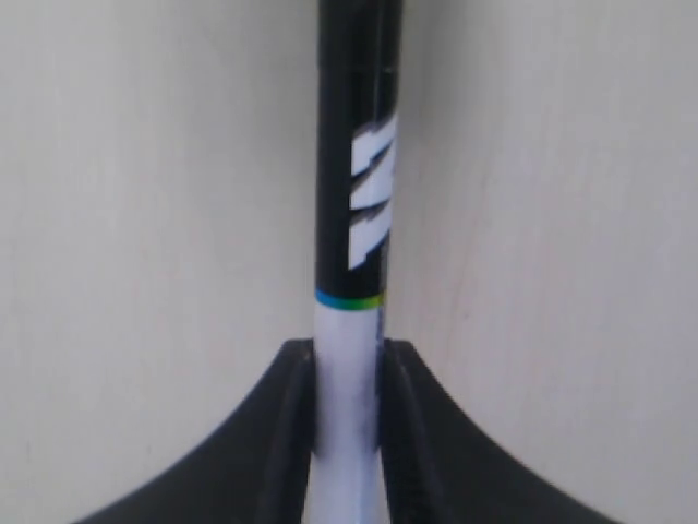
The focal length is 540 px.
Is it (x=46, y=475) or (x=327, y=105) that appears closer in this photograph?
(x=327, y=105)

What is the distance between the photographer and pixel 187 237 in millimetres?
148

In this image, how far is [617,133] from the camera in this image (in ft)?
0.453

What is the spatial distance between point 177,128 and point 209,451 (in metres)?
0.092

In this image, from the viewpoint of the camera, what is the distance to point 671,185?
140 millimetres

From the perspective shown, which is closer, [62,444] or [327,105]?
[327,105]

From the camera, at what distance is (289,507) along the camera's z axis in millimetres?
75

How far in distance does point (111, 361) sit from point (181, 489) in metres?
0.105

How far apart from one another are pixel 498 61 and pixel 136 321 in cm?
12.0

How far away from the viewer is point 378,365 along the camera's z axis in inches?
4.18

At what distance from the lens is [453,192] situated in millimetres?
143

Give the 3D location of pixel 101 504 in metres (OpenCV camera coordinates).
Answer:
(-0.076, 0.082, 0.167)

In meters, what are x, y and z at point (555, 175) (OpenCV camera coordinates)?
(0.054, -0.016, 0.141)

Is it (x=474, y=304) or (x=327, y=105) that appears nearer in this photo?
(x=327, y=105)

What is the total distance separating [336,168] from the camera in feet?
0.304

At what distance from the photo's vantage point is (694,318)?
0.486ft

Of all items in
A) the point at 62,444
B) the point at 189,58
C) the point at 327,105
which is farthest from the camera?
the point at 62,444

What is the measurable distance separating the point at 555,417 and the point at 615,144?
78 millimetres

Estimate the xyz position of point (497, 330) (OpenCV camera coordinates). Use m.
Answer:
(0.042, 0.026, 0.151)

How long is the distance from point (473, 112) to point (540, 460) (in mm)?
103

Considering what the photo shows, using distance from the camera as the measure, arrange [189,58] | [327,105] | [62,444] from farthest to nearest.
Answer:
[62,444] > [189,58] > [327,105]

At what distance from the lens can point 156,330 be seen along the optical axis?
0.505 ft

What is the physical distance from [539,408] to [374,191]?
0.324 feet
